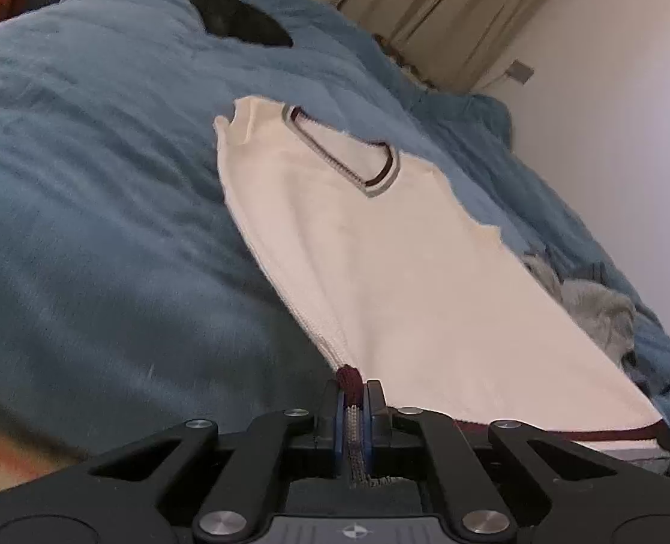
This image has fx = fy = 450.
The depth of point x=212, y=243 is 32.5 centimeters.
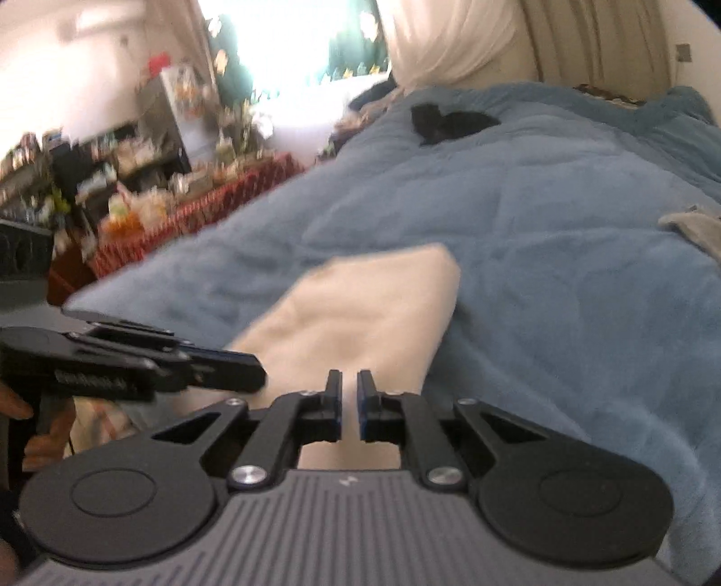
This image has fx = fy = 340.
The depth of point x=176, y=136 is 240.5 centimeters.
